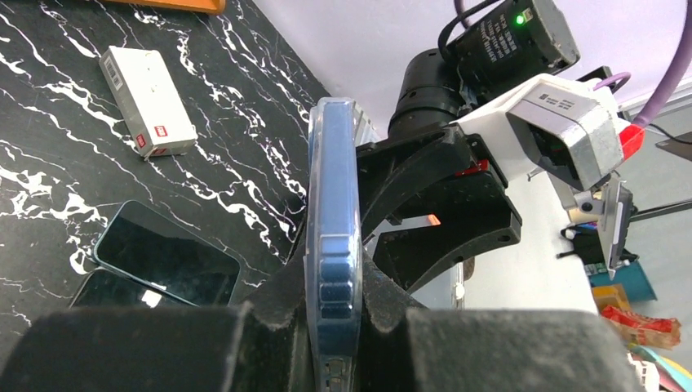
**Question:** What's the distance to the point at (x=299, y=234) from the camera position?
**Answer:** 53.4 centimeters

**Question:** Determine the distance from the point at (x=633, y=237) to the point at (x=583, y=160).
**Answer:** 296.7 centimeters

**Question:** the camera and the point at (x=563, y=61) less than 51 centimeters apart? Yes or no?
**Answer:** yes

